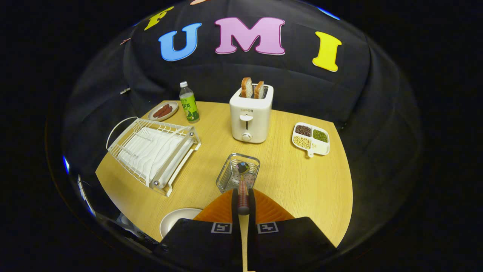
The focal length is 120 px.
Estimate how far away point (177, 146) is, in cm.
30.2
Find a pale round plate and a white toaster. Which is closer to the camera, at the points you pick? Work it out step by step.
Pale round plate: at (188, 212), depth ~ 23.1 cm
White toaster: at (250, 110), depth ~ 31.8 cm
Compare the depths: 23.1 < 31.8
Closer to the camera: pale round plate
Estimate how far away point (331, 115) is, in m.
0.644
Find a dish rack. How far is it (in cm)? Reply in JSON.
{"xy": [153, 147], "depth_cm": 38.8}
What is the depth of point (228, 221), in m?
0.073
